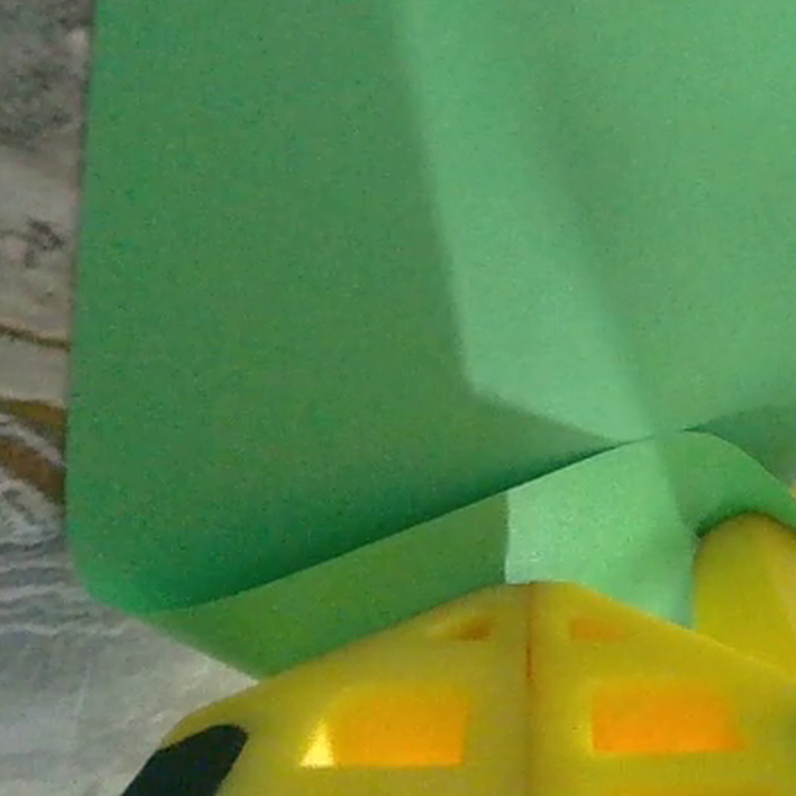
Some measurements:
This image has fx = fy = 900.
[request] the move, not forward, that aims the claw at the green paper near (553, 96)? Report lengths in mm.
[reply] 2 right, 57 up
